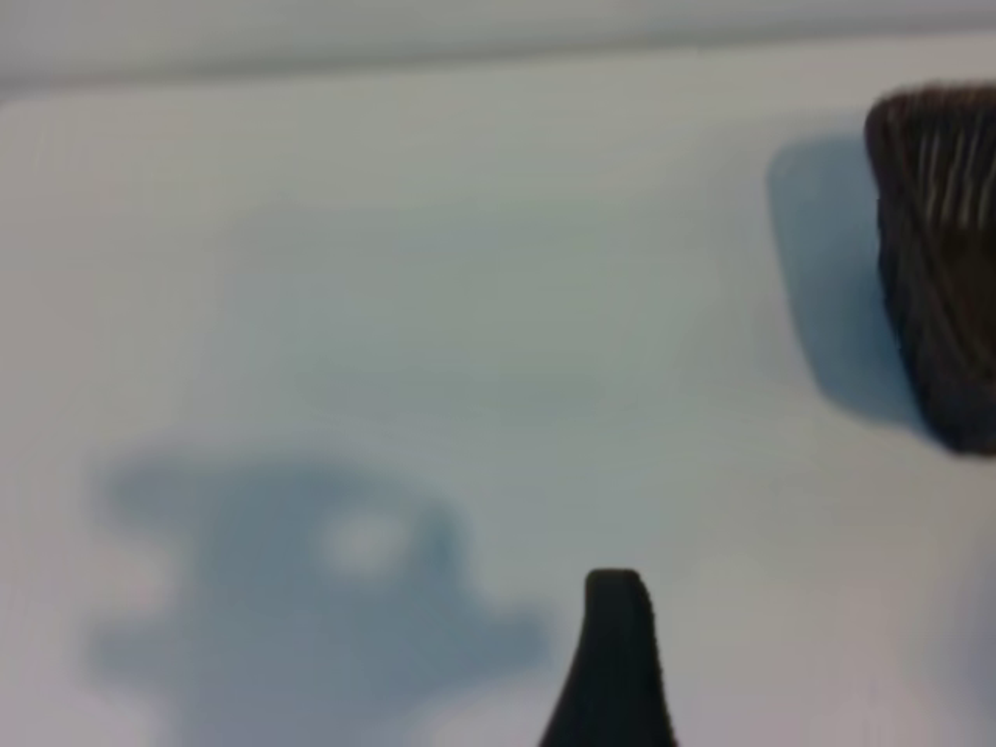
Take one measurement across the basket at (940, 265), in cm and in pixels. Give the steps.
Physical size ≈ 17.7 cm
Edge pixels: (929, 86), (929, 424)
Size in the image = 424 − 86 = 338 px
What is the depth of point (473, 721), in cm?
33.5
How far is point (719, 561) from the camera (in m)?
0.37
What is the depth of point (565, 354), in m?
0.42
